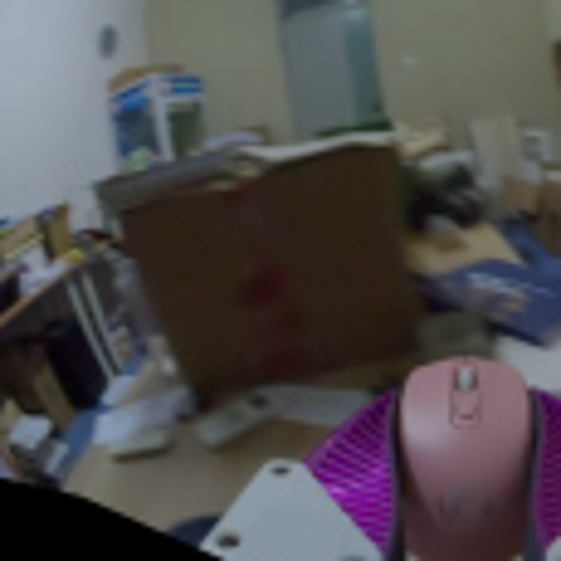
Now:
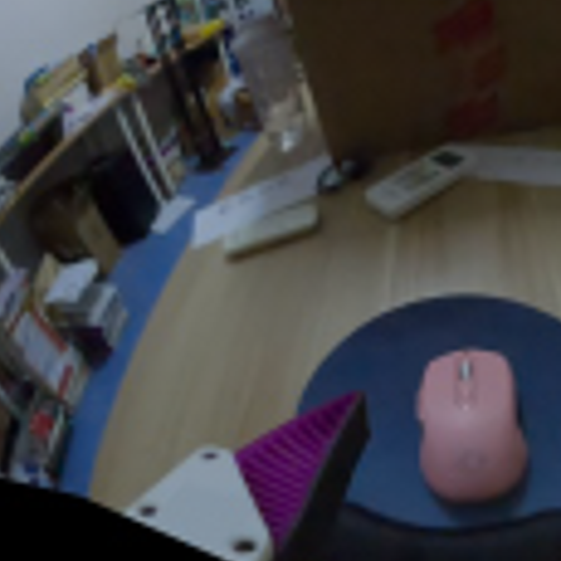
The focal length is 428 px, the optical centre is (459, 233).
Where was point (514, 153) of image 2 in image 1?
[318, 393]
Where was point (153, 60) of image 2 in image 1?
[102, 237]
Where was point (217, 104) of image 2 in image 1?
hidden
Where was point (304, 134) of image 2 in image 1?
[181, 358]
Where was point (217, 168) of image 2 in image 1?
hidden
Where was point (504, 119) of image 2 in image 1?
[315, 360]
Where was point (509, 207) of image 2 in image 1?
[294, 446]
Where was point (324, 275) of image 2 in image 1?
[164, 484]
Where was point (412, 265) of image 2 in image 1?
[215, 487]
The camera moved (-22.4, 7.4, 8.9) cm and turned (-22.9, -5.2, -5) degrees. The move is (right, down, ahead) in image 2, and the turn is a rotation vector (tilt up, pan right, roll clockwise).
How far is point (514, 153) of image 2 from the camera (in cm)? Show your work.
Match in image 1: (318, 393)
Lens distortion: too large to triangulate
Estimated depth ~ 52.4 cm
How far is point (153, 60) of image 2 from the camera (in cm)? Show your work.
Match in image 1: (102, 237)
Lens distortion: too large to triangulate
Estimated depth ~ 197.5 cm
